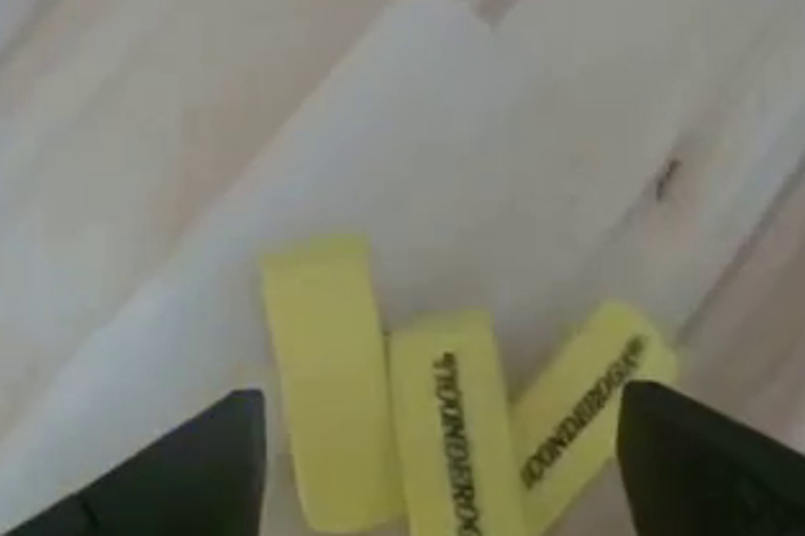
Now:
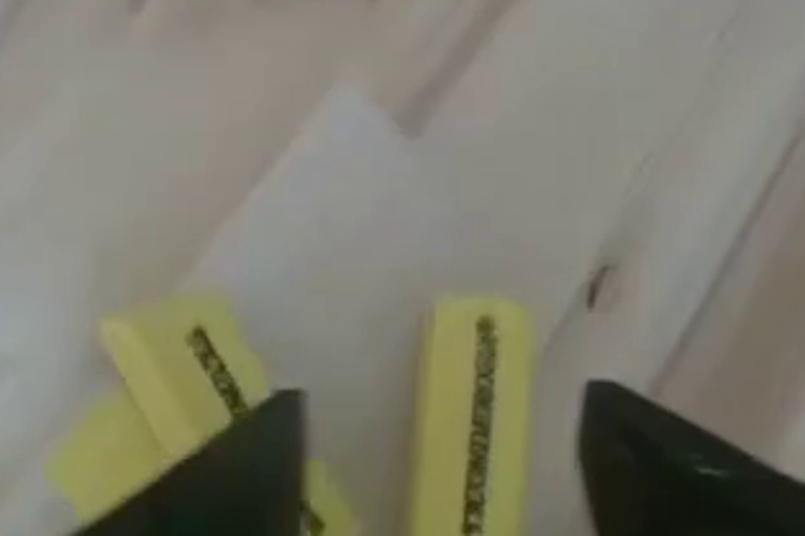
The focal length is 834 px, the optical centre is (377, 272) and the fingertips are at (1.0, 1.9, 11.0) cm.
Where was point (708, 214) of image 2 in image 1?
[785, 118]
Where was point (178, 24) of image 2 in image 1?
out of view
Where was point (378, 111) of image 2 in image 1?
[457, 1]
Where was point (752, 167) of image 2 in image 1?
out of view
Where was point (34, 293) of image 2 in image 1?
[127, 159]
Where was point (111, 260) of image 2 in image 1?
[198, 132]
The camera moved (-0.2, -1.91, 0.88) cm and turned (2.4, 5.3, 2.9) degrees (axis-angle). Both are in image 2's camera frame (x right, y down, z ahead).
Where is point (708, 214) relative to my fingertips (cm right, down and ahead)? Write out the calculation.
In image 1: (785, 118)
Lens distortion: small
Without the rotation = (785, 118) rotated by (-2.4, -5.3, -2.9) degrees = (684, 142)
Parallax in y = 142 − 214 = -72 px
Pixels from centre = 142 − 272 = -130 px
Depth = (focal length × move down − pixels from centre × move ahead) / parallax = (834 × (-1.91) − (-130) × 0.88) / (-72) = (-1592.94 − (-114.4)) / (-72) = -1478.54 / (-72) = 20.5 cm
Right of the camera = (x − centre x) × depth / focal length = (708 − 377) × 20.5 / 834 = 8.1 cm
Down from the camera = (y − centre y) × depth / focal length = (214 − 272) × 20.5 / 834 = -1.4 cm
Offset = (right, down, depth) − fingertips = (8.1, -1.4, 20.5) − (1.0, 1.9, 11.0) = (7.1, -3.3, 9.5) cm
Is that point where the fingertips would close? no
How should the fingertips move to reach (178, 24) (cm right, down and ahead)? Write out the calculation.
In image 1: out of view, so can't triangulate
Depth by eye ≈ 17.8 cm
Right of the camera = (x − centre x) × depth / focal length = (178 − 377) × 17.8 / 834 = -4.2 cm
Down from the camera = (y − centre y) × depth / focal length = (24 − 272) × 17.8 / 834 = -5.3 cm
Offset = (right, down, depth) − fingertips = (-4.2, -5.3, 17.8) − (1.0, 1.9, 11.0) = (-5.2, -7.2, 6.8) cm
Is that point where the fingertips would close? no
